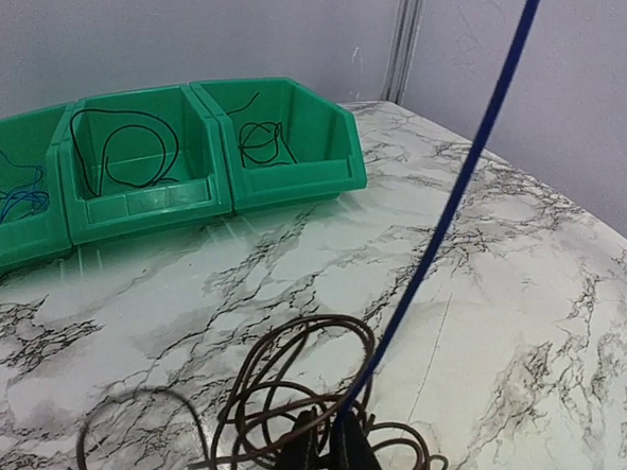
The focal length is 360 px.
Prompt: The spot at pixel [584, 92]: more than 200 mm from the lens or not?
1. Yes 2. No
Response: 1. Yes

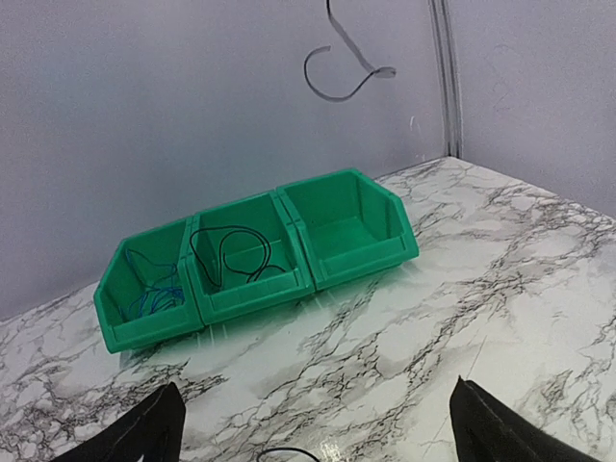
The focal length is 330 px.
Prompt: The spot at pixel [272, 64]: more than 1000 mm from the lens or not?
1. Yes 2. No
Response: 2. No

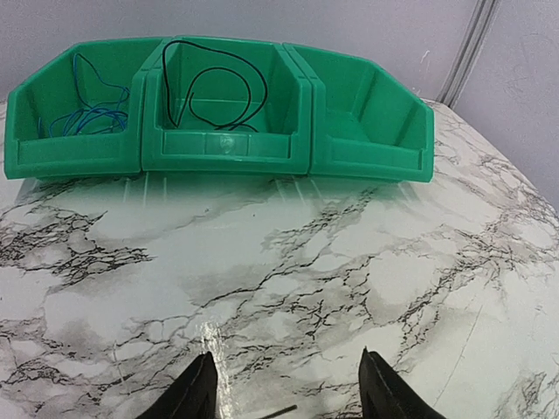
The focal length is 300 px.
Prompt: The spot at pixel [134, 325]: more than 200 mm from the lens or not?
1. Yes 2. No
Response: 2. No

